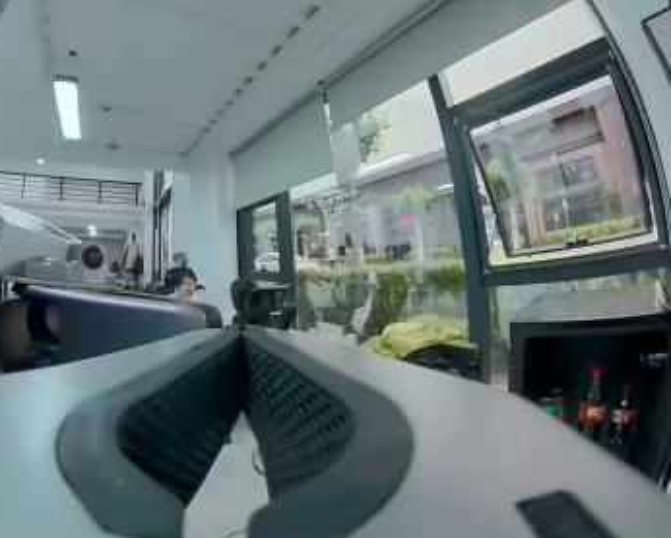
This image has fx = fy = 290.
which farther the spot at pixel column 322, row 303 vs the spot at pixel column 464, row 197:
The spot at pixel column 322, row 303.
true distance the spot at pixel column 425, row 175 to the spot at pixel column 336, row 152:
77 cm.
nearest to cam (the spot at pixel column 313, row 177|the spot at pixel column 425, row 175):
The spot at pixel column 425, row 175.
camera-to-spot at pixel column 336, row 152 distance:
220 cm.
real distance the spot at pixel column 464, row 197 to the spot at pixel column 313, row 177:
121 cm.
the spot at pixel column 495, row 222 distance from viewpoint:
158 cm.
